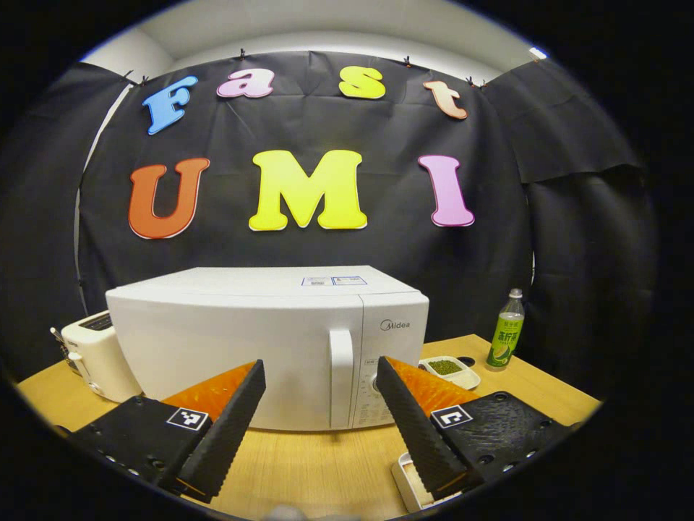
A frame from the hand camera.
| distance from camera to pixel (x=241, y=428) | 7.7 cm |
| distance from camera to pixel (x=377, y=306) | 21.8 cm |
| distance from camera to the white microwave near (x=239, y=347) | 20.3 cm |
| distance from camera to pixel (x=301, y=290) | 25.1 cm |
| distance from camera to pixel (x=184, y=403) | 7.1 cm |
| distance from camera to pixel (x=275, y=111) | 62.8 cm |
